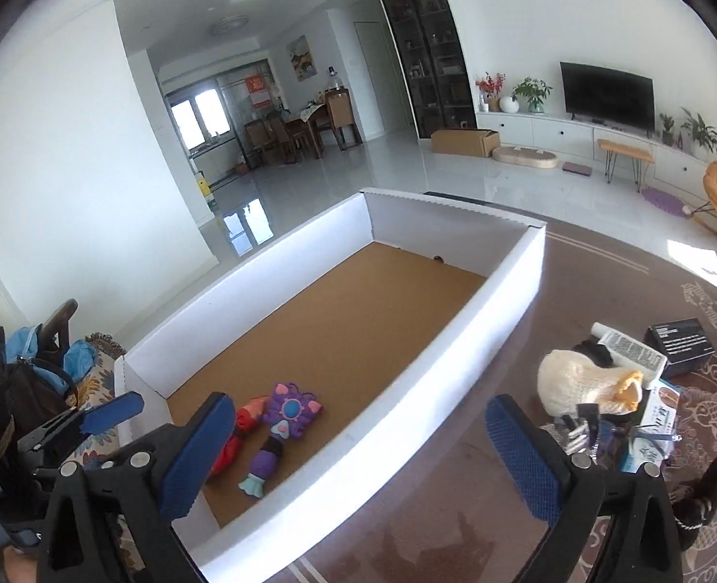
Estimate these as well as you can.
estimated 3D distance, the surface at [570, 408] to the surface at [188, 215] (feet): 7
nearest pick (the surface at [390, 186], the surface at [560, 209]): surface at [560, 209]
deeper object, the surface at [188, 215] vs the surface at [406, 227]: surface at [188, 215]
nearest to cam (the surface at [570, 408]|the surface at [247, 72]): surface at [570, 408]
